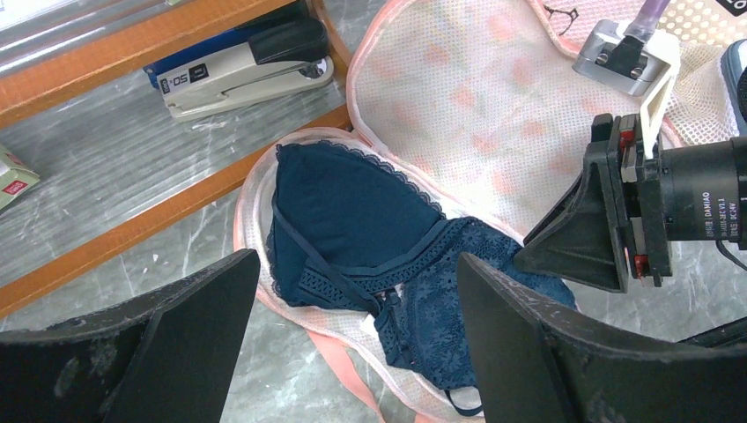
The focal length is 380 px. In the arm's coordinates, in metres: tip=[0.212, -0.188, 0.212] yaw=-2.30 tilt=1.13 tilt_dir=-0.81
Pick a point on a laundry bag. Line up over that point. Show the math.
Laundry bag: pixel (473, 106)
Where the gripper would land: (327, 281)
Offset right in the image ≈ 0.124 m
Offset up in the image ≈ 0.159 m
Image right, in the arm's axes = (cos(yaw), sin(yaw)) = (cos(-2.30), sin(-2.30)) = (-0.666, -0.746)
Image up, in the arm's axes = (-sin(yaw), cos(yaw)) = (0.746, -0.666)
Move = offset right * image right + offset up * image up = 0.124 * (-0.666, -0.746) + 0.159 * (0.746, -0.666) = (0.036, -0.198) m
Target = tip + move = (0.212, -0.188) + (0.036, -0.198) = (0.248, -0.386) m
Length of the move = sqrt(0.036^2 + (-0.198)^2) = 0.201 m
Lined up before the move (within 0.02 m)? 0.201 >= 0.02, so no
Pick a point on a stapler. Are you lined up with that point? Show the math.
Stapler: pixel (278, 65)
Where the gripper would land: (327, 281)
Offset right in the image ≈ -0.051 m
Offset up in the image ≈ 0.181 m
Image right, in the arm's axes = (cos(yaw), sin(yaw)) = (cos(-2.30), sin(-2.30)) = (-0.666, -0.746)
Image up, in the arm's axes = (-sin(yaw), cos(yaw)) = (0.746, -0.666)
Move = offset right * image right + offset up * image up = -0.051 * (-0.666, -0.746) + 0.181 * (0.746, -0.666) = (0.169, -0.083) m
Target = tip + move = (0.212, -0.188) + (0.169, -0.083) = (0.381, -0.271) m
Length of the move = sqrt(0.169^2 + (-0.083)^2) = 0.188 m
Lined up (within 0.02 m)? 0.188 >= 0.02, so no
